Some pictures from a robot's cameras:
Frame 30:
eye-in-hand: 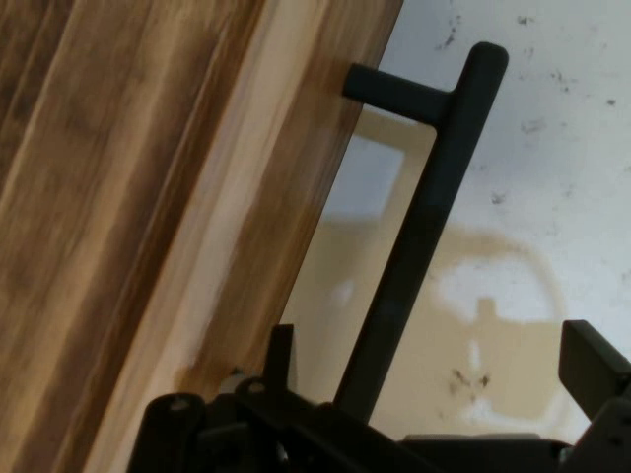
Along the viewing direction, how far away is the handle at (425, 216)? 217 mm
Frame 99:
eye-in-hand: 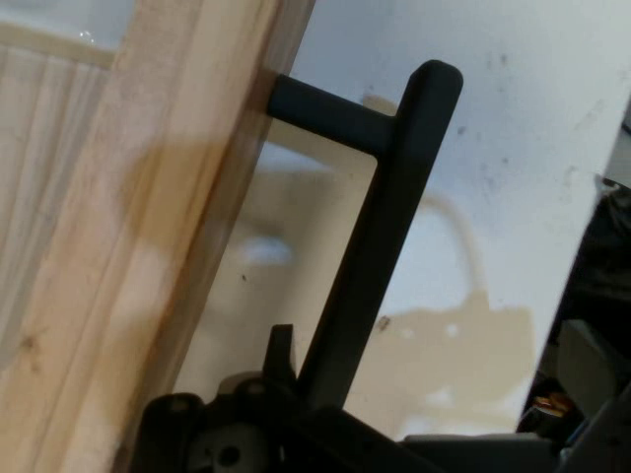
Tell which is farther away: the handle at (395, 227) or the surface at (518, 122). the surface at (518, 122)
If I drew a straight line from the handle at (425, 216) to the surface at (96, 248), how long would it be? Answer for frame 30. 113 mm
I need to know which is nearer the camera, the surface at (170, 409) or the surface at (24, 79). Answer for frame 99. the surface at (170, 409)
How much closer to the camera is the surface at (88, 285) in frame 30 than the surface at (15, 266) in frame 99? 75 mm
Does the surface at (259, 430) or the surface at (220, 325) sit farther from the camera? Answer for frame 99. the surface at (220, 325)
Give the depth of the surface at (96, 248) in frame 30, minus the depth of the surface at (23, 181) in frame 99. -74 mm
